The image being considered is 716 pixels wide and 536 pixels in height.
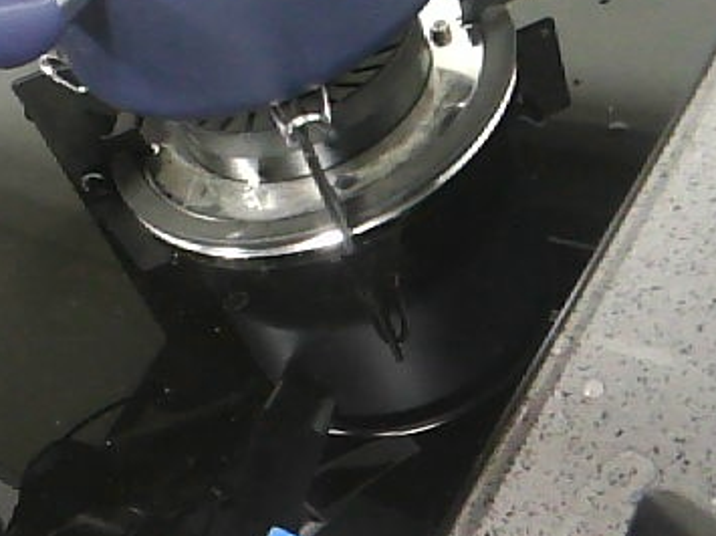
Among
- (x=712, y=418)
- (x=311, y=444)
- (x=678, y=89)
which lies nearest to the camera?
(x=712, y=418)

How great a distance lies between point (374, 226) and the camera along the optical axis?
1.193 feet

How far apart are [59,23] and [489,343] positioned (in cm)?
16.5

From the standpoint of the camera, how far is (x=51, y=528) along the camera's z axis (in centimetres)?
32.3

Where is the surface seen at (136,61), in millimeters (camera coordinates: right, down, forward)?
(-72, -67, 319)

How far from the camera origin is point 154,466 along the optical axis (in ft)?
1.075

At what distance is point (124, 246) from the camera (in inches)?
16.10

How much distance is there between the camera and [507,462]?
0.296m

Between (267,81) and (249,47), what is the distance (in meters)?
0.014

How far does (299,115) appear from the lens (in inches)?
13.28

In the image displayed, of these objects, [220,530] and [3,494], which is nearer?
[220,530]

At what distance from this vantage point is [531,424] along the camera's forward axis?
302mm

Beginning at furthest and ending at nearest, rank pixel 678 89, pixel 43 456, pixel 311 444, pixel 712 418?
pixel 678 89, pixel 43 456, pixel 311 444, pixel 712 418

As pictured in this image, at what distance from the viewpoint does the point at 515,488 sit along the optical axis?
0.290 metres

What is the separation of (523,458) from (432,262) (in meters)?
0.085

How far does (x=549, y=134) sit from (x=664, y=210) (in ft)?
0.187

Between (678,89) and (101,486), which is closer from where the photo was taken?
(101,486)

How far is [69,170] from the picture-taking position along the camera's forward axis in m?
0.450

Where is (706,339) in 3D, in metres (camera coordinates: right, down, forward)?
(0.106, 0.022, 0.304)

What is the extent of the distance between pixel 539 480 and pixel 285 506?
0.255ft

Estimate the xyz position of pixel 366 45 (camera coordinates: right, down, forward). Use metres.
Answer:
(0.003, -0.073, 0.327)

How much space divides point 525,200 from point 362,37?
0.086 metres
